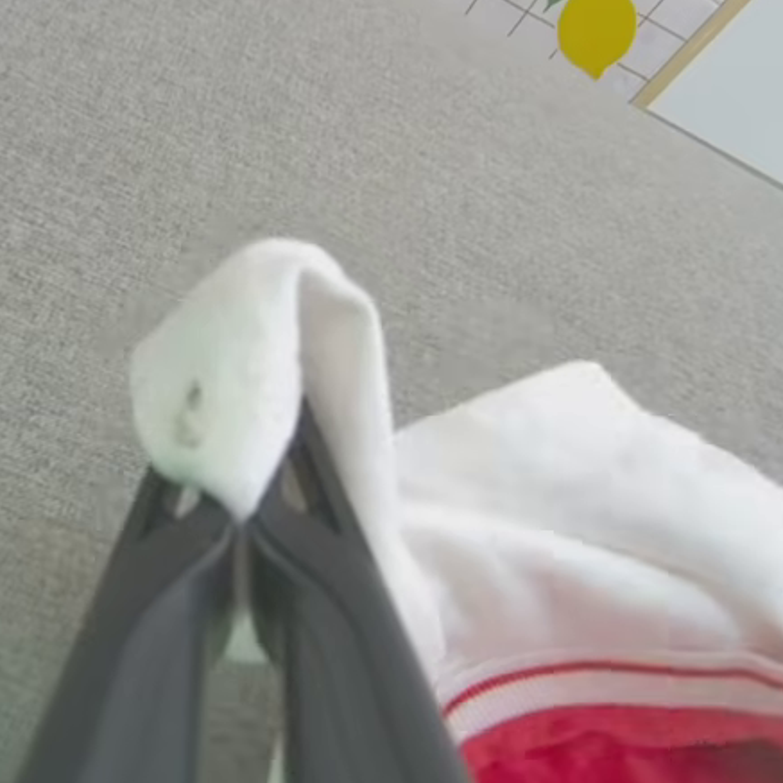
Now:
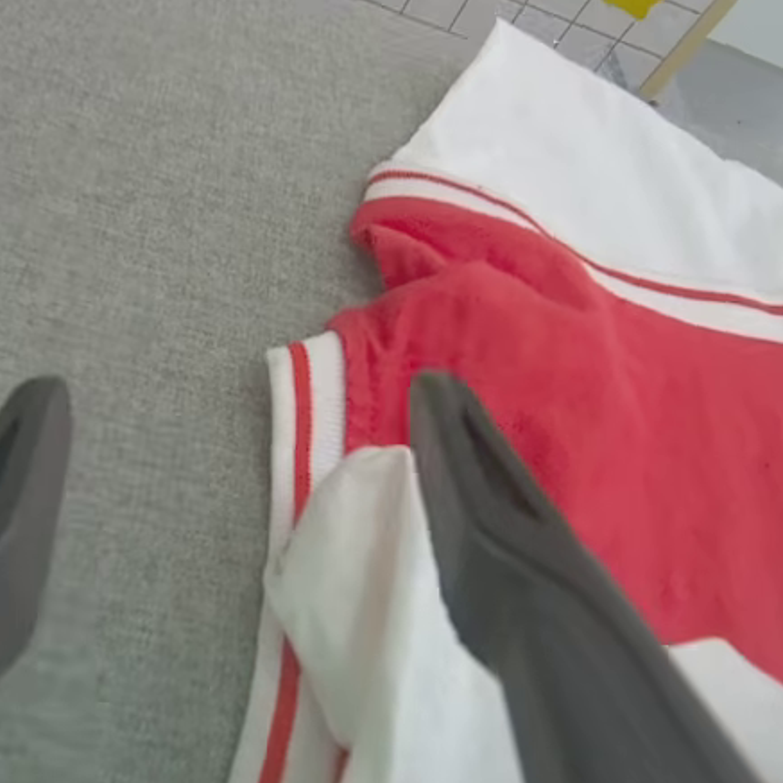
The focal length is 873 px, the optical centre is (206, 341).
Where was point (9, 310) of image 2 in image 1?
[58, 21]
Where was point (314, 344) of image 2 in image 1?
moved
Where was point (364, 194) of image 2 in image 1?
moved
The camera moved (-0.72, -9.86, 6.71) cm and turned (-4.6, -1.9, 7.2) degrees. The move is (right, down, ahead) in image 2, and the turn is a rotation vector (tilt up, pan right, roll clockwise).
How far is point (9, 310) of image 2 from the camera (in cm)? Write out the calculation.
In image 1: (58, 21)
Lens distortion: small
Corrected for the turn = (58, 21) rotated by (4.6, 1.9, -7.2) degrees = (39, -39)
Shift in y = -39 - 310 = -349 px
Pixels from centre = -39 - 341 = -380 px
Depth = (focal length * move down - pixels from centre * move ahead) / shift = (873 * (-9.86) - (-380) * 6.71) / (-349) = (-8607.78 - (-2549.8)) / (-349) = -6057.98 / (-349) = 17.4 cm
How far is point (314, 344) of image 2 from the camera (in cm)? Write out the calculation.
In image 1: it moved, so can't triangulate
Estimated depth: about 17.5 cm
